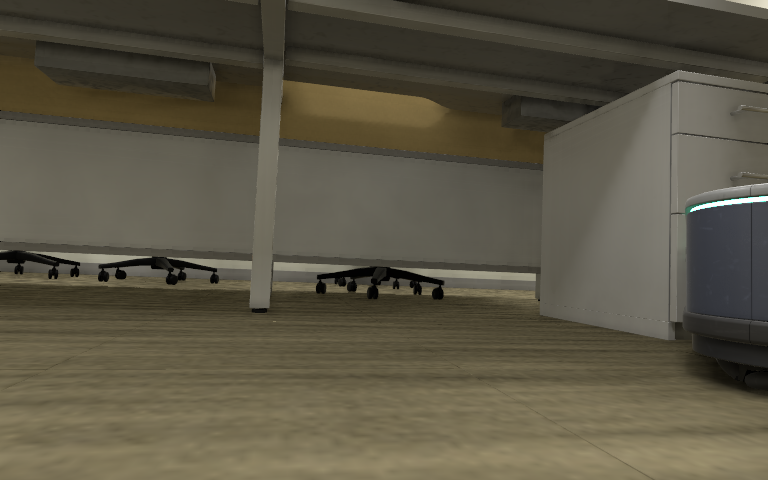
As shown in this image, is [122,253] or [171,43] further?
[122,253]

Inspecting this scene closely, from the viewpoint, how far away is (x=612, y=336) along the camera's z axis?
1088 millimetres

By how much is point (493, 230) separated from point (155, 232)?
117.7cm

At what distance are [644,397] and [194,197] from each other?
1422 millimetres

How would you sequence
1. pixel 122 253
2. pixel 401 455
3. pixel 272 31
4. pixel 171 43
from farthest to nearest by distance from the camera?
pixel 122 253, pixel 171 43, pixel 272 31, pixel 401 455

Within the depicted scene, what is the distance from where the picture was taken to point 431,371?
2.046 feet

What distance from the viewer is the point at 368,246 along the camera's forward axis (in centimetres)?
169.8

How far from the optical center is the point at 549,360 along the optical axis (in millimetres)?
743

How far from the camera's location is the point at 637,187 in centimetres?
117.0

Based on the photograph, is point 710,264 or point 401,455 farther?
point 710,264

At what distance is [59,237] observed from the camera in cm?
148.8

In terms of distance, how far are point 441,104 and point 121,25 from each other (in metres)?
1.009

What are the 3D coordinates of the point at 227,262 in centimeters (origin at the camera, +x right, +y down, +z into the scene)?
(-110.4, 15.9, 338.5)

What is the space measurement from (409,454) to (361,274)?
1871mm

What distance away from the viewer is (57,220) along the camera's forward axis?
4.884 feet

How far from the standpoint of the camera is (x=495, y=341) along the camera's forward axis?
3.030ft

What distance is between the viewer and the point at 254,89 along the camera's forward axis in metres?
1.636

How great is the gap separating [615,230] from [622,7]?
525 mm

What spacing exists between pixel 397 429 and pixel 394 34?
1.071 metres

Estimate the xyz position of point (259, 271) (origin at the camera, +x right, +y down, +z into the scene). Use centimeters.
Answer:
(-32.4, 8.2, 124.9)

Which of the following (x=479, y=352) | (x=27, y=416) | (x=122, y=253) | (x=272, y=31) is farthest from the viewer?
(x=122, y=253)

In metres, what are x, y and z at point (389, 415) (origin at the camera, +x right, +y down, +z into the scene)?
(0.005, 0.157, 0.430)

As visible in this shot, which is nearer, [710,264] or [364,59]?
[710,264]
